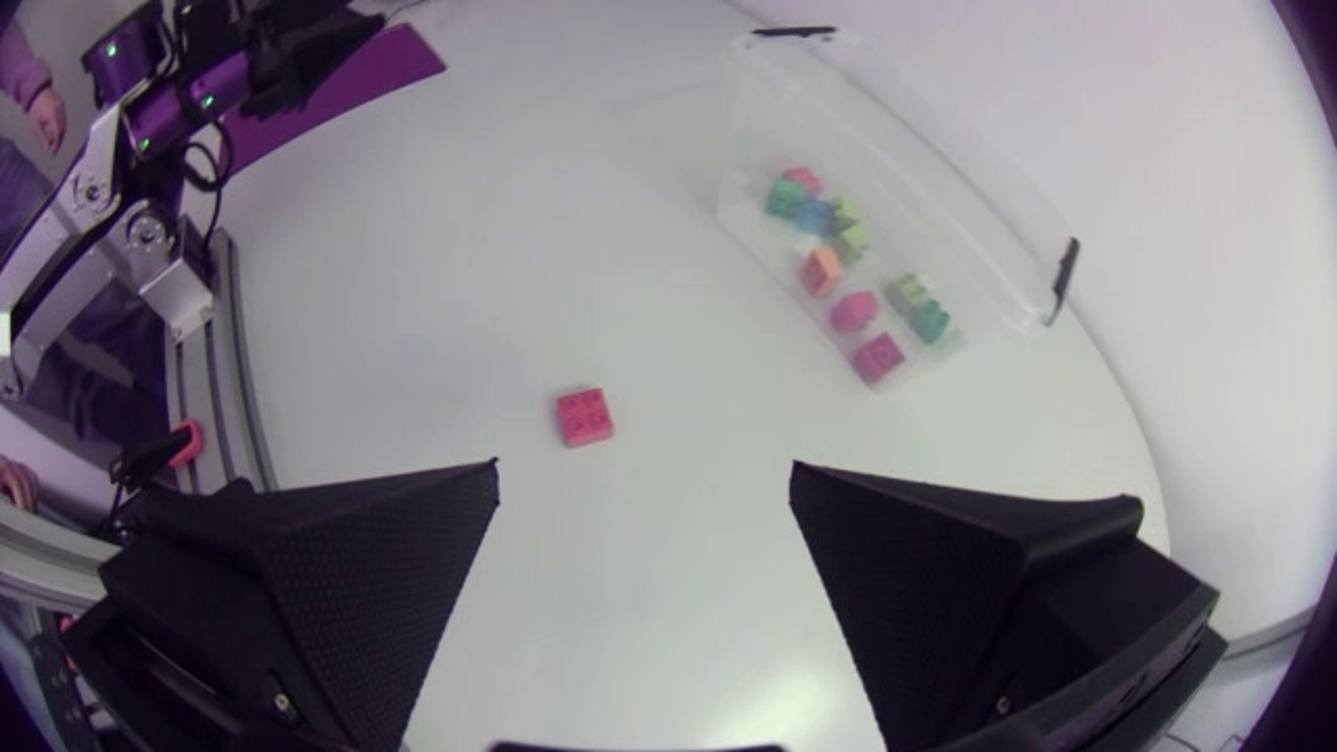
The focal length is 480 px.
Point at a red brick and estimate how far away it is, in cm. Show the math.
Position in the image: (585, 418)
Edge pixels: (575, 388), (588, 443)
Size in pixels = √((588 - 575)² + (443 - 388)²) = 57 px
Actual size ≈ 3.8 cm
Distance = focal length · actual size / size in pixels = 480 · 3.8 / 57 = 32.0 cm
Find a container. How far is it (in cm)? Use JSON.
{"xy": [941, 189], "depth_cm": 35.7}
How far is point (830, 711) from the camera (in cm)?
24.7
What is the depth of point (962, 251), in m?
0.226
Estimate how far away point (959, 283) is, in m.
0.241
